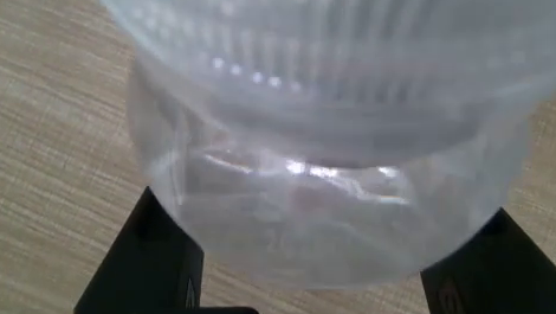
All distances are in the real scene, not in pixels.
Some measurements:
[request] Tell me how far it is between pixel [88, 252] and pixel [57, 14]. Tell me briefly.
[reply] Just about 5.7 in.
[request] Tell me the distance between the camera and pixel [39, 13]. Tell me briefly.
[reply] Depth: 9.1 in.
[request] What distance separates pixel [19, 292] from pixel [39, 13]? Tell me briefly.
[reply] Roughly 6.4 in in a straight line.
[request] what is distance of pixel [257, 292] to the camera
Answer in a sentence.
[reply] The camera is 8.0 in from pixel [257, 292].
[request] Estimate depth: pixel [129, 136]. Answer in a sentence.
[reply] Its depth is about 8.5 in.
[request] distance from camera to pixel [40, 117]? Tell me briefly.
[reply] Around 8.6 in.
